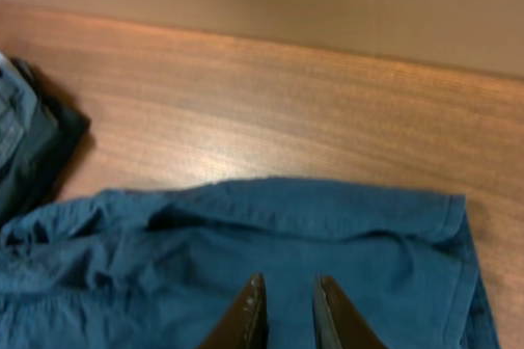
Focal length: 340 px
<question>In a straight line, how far is the dark garment at <111, 273> from the fingertips, in centimetres?</question>
<answer>24.8 cm</answer>
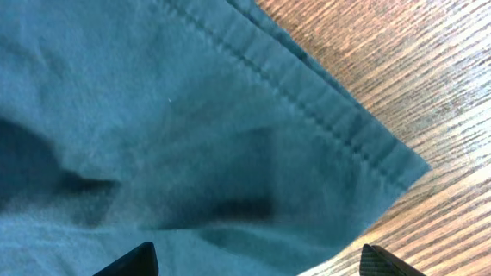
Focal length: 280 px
<question>In a straight line, how far is the dark garment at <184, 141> from the fingertips, in centimetres?</question>
<answer>4.9 cm</answer>
